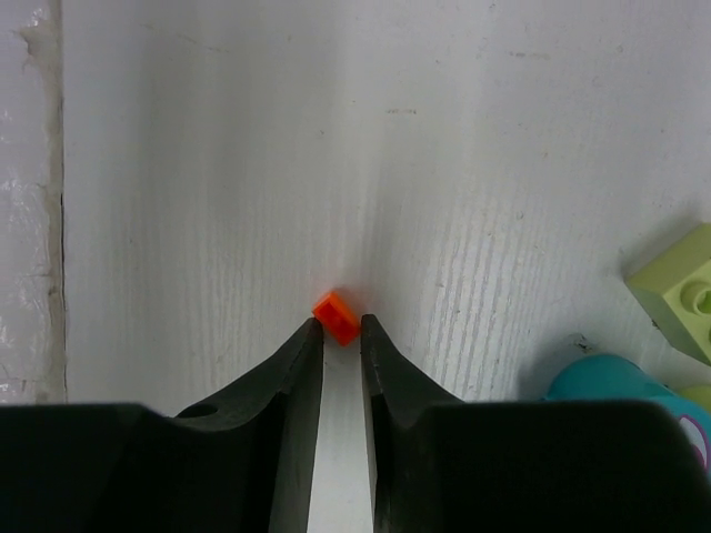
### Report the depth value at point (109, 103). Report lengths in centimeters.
Approximately 14.0 cm.

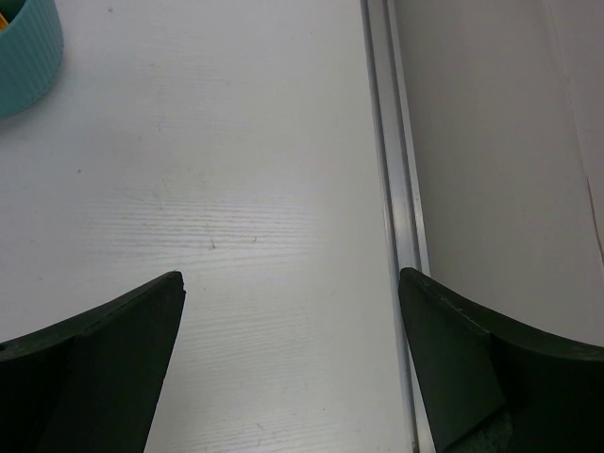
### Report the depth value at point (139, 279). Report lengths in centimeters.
Approximately 30.1 cm.

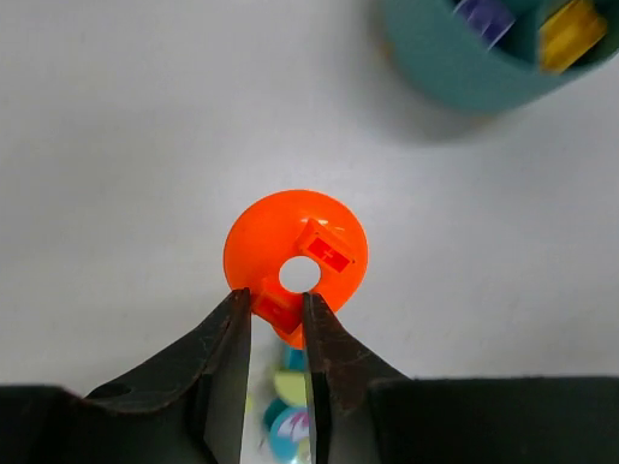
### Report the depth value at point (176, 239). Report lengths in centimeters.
Approximately 31.1 cm.

